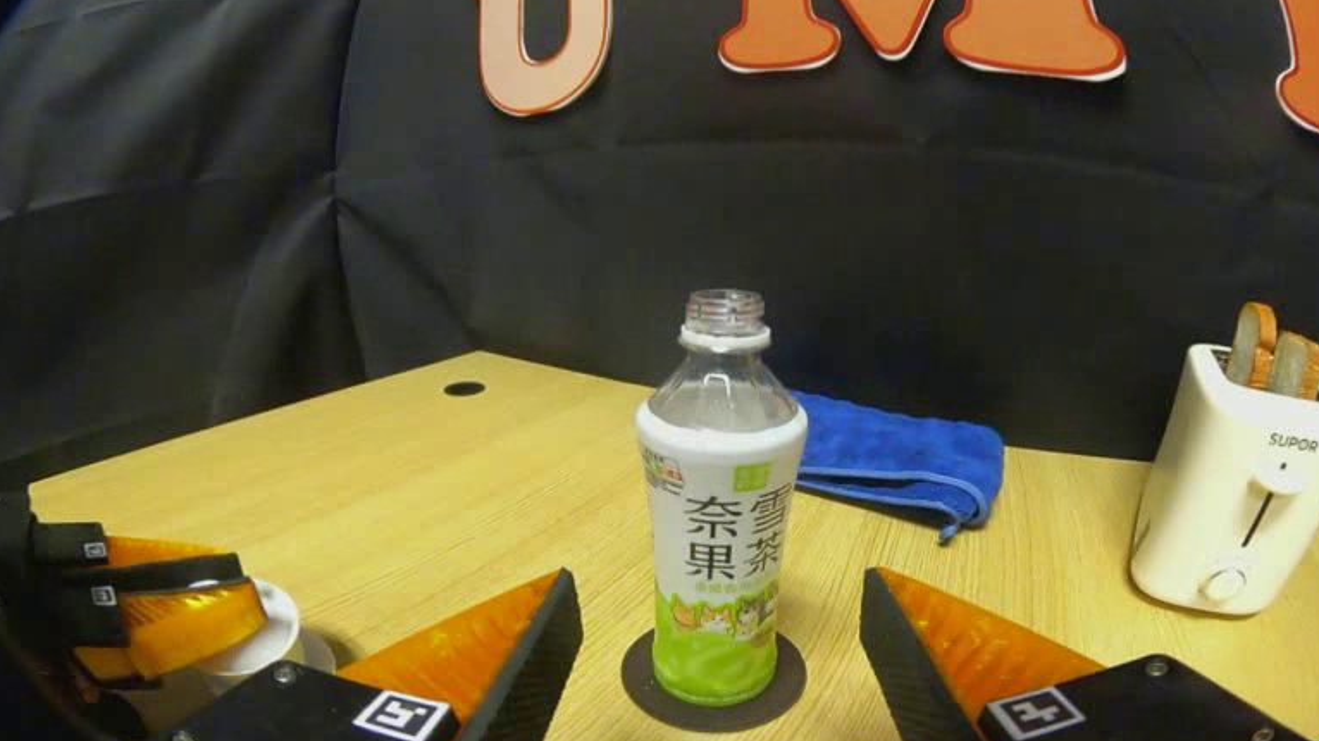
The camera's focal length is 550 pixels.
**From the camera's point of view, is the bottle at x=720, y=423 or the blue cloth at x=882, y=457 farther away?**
It's the blue cloth.

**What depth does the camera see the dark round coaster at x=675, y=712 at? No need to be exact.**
Close to 20 centimeters.

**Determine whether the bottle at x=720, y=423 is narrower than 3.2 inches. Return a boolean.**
True

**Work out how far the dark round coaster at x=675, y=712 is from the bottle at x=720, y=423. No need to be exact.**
Straight line: 17 centimeters.

